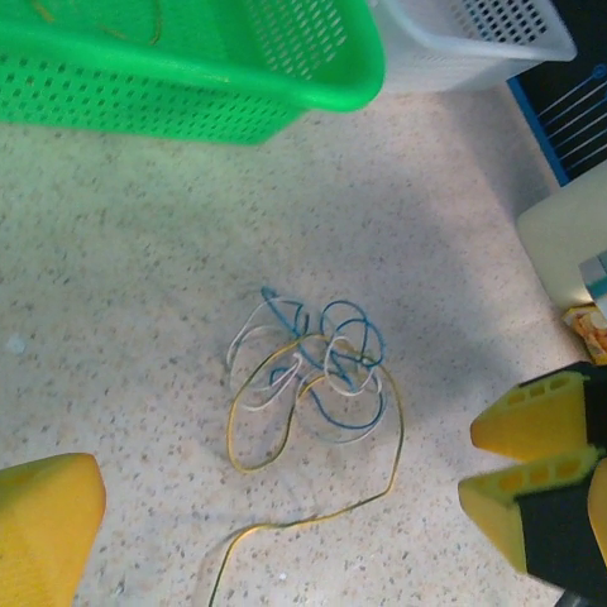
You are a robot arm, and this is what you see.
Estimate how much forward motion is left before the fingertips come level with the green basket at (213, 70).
17.9 cm.
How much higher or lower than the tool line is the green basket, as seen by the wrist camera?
6.6 cm up.
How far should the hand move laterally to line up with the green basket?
6.1 cm to the left.
